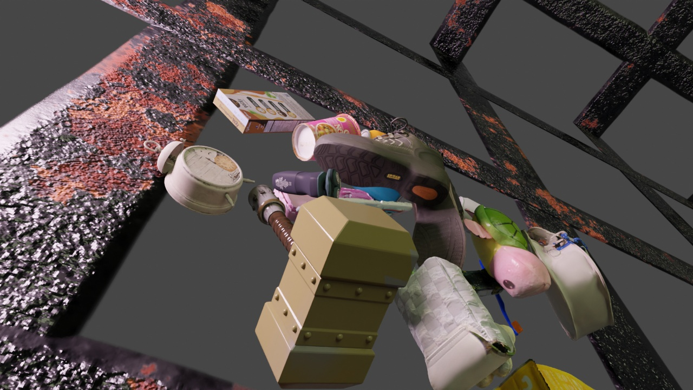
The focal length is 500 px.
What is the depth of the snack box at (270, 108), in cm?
99.9
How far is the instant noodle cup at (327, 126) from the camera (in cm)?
96.0
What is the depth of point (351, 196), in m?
0.776
